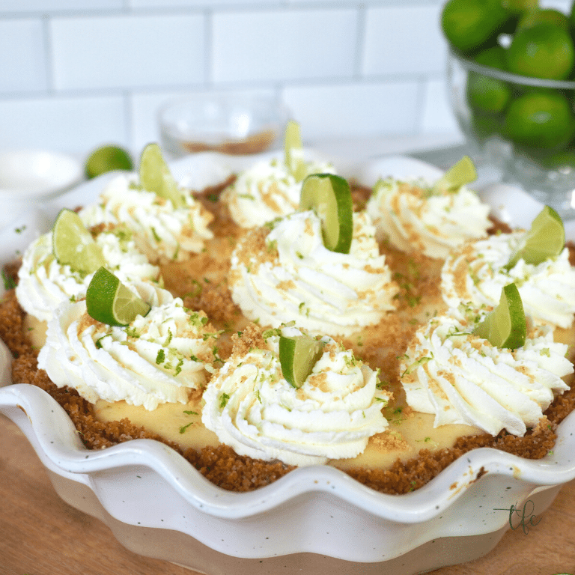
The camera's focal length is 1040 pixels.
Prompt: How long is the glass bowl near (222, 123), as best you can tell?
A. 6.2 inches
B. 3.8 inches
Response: B

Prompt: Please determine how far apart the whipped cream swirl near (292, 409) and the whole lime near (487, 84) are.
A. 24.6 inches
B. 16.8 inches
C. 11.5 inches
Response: C

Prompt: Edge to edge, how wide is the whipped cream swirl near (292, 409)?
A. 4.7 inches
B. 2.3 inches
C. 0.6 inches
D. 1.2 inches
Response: B

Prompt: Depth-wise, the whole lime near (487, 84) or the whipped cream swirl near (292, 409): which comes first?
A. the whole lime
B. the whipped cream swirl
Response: B

